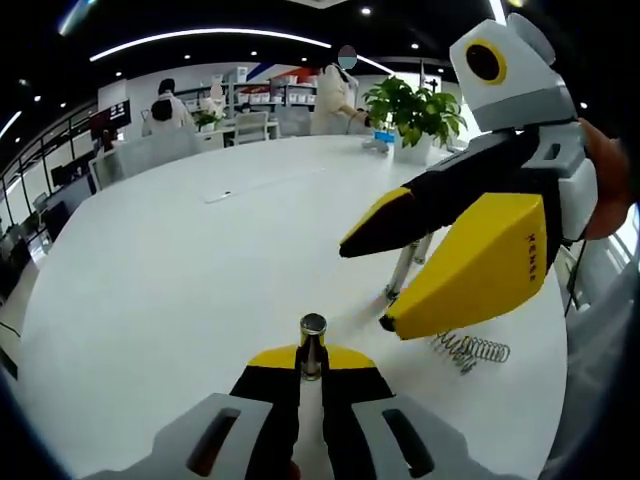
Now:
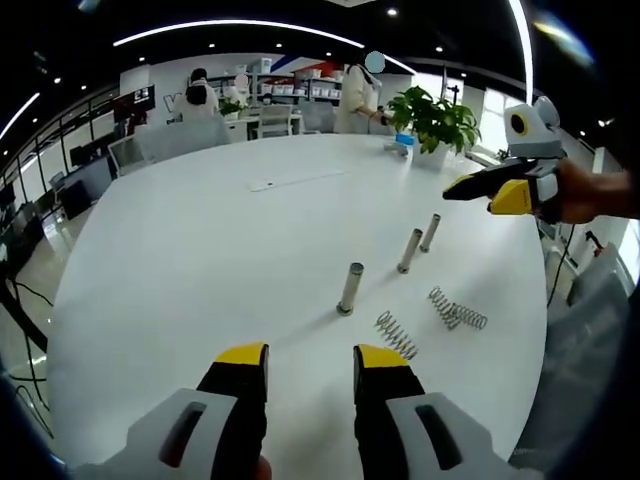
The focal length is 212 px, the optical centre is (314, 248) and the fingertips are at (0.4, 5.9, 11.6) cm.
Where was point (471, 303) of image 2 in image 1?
[488, 335]
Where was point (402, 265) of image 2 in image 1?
[393, 290]
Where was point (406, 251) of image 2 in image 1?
[395, 268]
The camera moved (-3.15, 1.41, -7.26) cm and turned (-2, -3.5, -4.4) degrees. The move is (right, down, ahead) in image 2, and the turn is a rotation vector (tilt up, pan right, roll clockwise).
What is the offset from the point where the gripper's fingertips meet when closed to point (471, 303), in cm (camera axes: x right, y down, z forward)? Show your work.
Match in image 1: (488, 335)
Lens distortion: too large to triangulate
Depth ≈ 20.8 cm
Right of the camera ≈ 19.9 cm
Down from the camera ≈ 6.9 cm
Offset = (right, down, depth) - fingertips = (19.9, 6.9, 20.8) - (0.4, 5.9, 11.6) = (19.5, 1.0, 9.2) cm
Between the fingers? no
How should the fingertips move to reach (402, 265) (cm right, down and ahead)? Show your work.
Match in image 1: (393, 290)
Lens distortion: small
Corrected for the turn = (393, 290) rotated by (2, 3.5, 4.4) degrees = (404, 290)
Parallax in y = 290 - 265 = 25 px
Pixels from centre = 290 - 248 = 42 px
Depth = (focal length × move down - pixels from centre × move ahead) / parallax = (212 × 1.41 - 42 × (-7.26)) / 25 = (298.92 - (-304.92)) / 25 = 603.84 / 25 = 24.2 cm
Right of the camera ≈ 10.7 cm
Down from the camera ≈ 2.0 cm
Offset = (right, down, depth) - fingertips = (10.7, 2.0, 24.2) - (0.4, 5.9, 11.6) = (10.3, -3.9, 12.6) cm
Between the fingers? no
